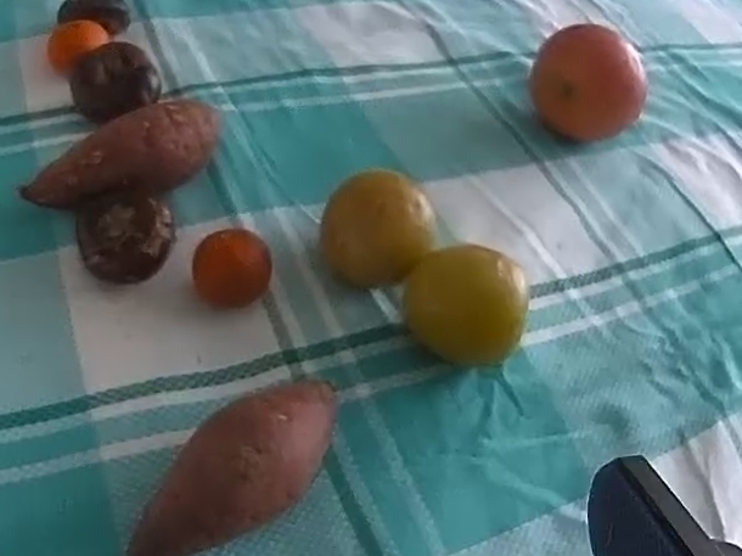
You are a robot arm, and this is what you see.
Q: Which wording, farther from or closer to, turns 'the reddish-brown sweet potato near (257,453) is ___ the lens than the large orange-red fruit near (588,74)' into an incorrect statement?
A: Farther from
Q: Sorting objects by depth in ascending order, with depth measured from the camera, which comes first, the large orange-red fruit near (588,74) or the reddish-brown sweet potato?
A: The reddish-brown sweet potato
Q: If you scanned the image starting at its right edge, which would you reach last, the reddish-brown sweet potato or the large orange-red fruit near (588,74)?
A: The reddish-brown sweet potato
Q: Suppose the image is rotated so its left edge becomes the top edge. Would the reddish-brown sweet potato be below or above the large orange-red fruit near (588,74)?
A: Above
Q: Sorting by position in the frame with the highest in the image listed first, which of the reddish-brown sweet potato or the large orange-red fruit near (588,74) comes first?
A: The large orange-red fruit
